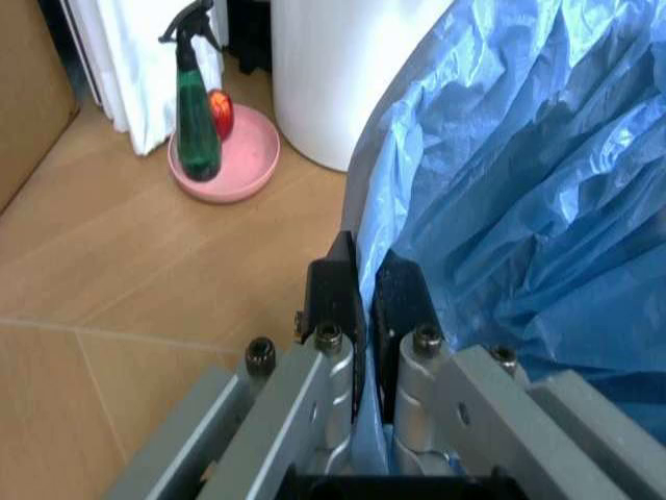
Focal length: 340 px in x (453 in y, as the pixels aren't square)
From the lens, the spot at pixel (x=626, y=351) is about 18.9 centimeters away.
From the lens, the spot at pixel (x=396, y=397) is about 8.8 centimeters away.
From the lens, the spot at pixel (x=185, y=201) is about 63.6 centimeters away.
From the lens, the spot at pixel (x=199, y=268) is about 56.9 centimeters away.
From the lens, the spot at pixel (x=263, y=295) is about 56.0 centimeters away.
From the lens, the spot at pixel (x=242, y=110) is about 73.8 centimeters away.
